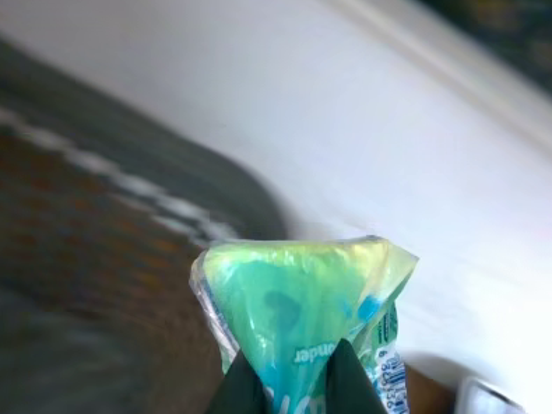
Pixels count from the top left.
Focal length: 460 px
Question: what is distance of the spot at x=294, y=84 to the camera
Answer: That's 0.459 m.

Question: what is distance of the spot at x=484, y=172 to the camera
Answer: That's 0.439 m.

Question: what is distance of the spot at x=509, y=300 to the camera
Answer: That's 0.517 m.

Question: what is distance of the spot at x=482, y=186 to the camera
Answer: That's 0.448 m.

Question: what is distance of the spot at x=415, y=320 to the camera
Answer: That's 0.592 m.

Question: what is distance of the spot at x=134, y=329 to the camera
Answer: That's 0.461 m.

